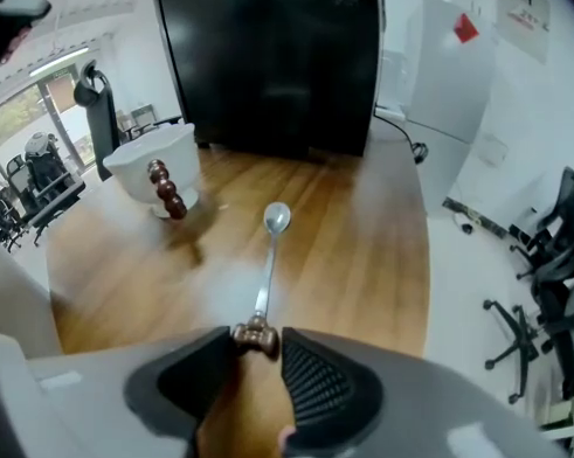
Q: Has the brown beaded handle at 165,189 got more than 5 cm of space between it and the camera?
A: yes
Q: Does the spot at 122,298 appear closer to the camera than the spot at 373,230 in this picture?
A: yes
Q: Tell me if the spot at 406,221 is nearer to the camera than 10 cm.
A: no
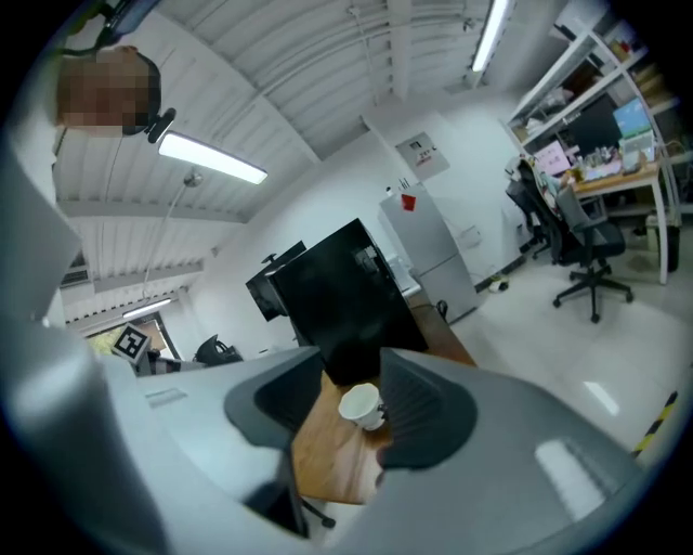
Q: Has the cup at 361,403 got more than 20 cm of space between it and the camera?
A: yes
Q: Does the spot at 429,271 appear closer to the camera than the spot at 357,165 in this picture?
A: yes
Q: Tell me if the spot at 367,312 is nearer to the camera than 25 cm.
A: no
